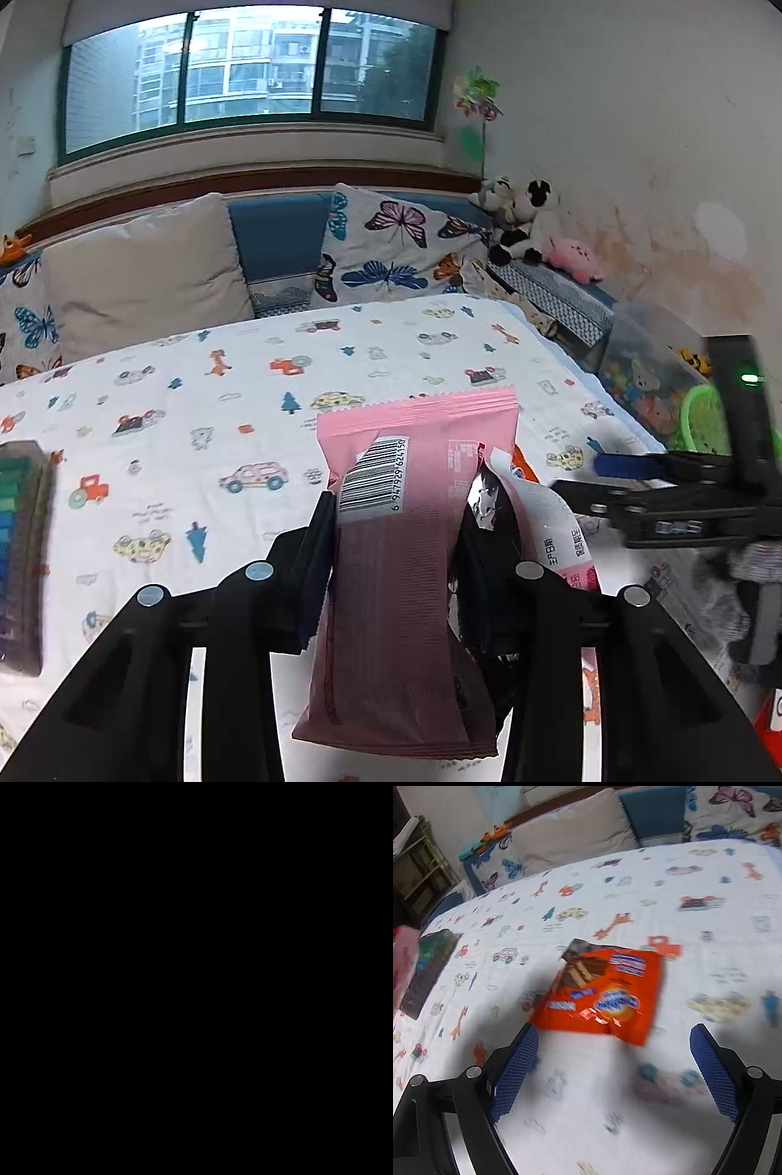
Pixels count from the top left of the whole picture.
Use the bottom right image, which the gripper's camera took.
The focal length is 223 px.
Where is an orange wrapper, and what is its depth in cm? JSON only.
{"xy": [605, 994], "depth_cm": 17.5}
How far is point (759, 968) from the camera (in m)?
0.168
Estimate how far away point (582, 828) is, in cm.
86.4
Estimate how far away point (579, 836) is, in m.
0.885
